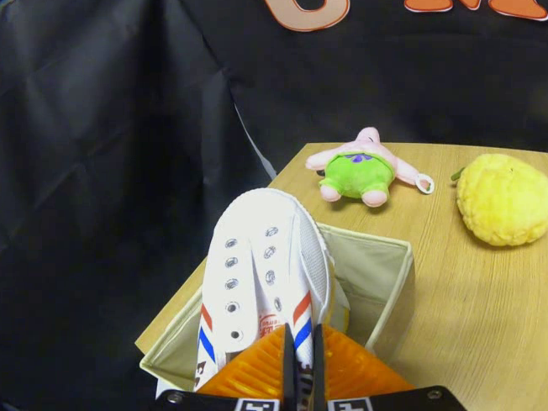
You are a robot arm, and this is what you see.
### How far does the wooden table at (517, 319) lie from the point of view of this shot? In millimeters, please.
224 millimeters

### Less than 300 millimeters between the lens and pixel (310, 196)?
no

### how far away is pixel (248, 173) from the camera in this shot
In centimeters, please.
115 centimeters

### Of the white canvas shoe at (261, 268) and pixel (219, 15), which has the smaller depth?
the white canvas shoe at (261, 268)

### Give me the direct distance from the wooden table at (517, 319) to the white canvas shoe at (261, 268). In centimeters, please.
35 centimeters

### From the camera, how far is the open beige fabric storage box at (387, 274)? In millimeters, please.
269 millimeters

